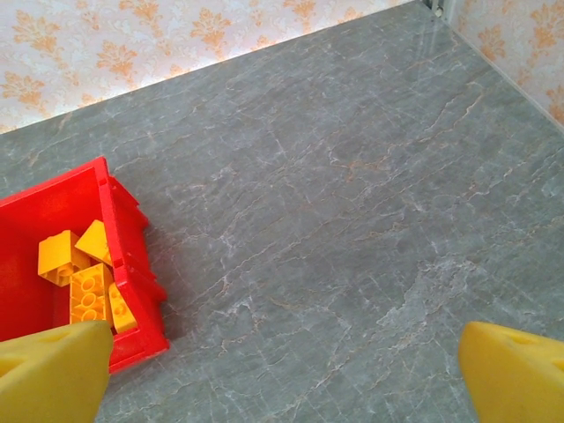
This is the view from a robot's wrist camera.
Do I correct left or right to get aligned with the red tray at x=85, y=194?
Left.
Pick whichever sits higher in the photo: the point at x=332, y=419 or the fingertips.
The fingertips.
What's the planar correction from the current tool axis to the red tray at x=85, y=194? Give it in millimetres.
194mm left and 60mm down.
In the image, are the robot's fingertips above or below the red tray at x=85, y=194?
Below.
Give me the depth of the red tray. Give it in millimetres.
Around 331mm.
